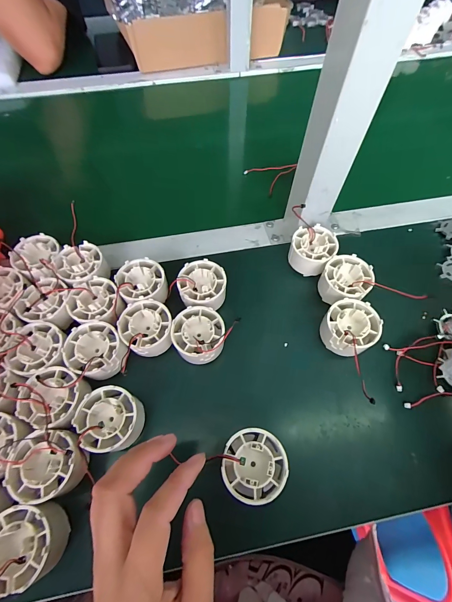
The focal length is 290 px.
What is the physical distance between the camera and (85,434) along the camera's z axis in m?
0.24

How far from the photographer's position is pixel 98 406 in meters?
0.26

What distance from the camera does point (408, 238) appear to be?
387 mm

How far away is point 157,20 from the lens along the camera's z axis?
542mm

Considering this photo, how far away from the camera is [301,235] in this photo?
34.5cm

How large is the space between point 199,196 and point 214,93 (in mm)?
534

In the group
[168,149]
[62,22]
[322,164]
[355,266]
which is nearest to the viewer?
[322,164]

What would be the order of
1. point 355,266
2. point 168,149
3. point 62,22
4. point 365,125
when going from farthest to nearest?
point 168,149 → point 62,22 → point 355,266 → point 365,125

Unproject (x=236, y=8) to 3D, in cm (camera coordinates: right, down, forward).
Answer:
(1.8, -51.5, 50.8)

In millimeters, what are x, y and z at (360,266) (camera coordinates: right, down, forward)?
(147, -38, 315)

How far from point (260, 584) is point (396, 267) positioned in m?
0.42

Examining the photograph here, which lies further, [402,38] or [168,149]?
[168,149]

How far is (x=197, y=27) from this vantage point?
56.2 cm

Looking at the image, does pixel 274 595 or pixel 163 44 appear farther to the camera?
pixel 163 44

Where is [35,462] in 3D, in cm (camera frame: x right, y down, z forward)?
(-16.1, 13.7, 24.4)

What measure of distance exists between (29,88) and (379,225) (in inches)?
28.48

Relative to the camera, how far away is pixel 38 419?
0.26 metres

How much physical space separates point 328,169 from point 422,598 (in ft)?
2.69

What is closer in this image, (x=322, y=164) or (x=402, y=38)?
(x=402, y=38)

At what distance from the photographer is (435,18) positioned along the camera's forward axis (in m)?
0.67

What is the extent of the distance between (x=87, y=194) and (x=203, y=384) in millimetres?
809

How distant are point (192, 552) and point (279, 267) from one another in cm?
28.0

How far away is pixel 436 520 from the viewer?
533 mm
